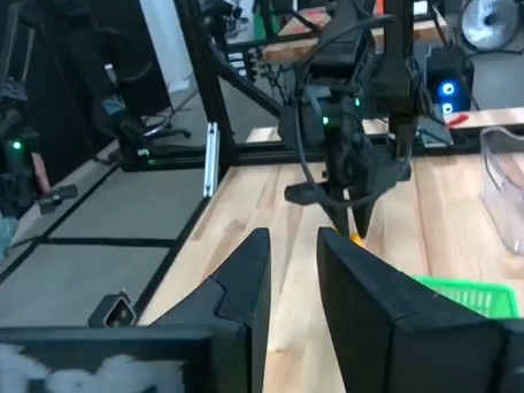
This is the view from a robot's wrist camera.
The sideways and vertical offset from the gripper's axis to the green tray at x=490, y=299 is 217 mm to the right and 186 mm down.
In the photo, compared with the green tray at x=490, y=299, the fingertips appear higher.
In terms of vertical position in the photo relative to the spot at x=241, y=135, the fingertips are further down.
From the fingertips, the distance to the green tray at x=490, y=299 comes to 358 mm.
